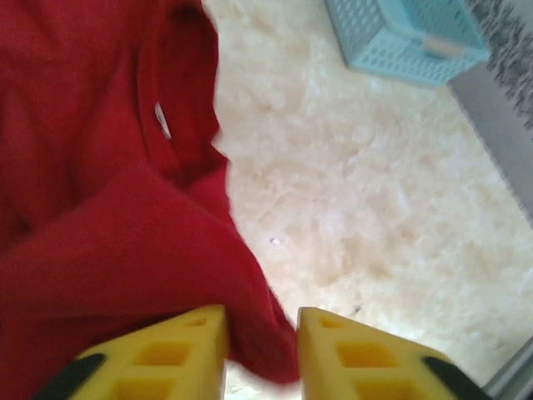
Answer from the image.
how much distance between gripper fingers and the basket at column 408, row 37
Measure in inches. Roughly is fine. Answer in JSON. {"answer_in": 17}
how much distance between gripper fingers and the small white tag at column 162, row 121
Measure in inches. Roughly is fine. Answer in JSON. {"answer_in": 8}
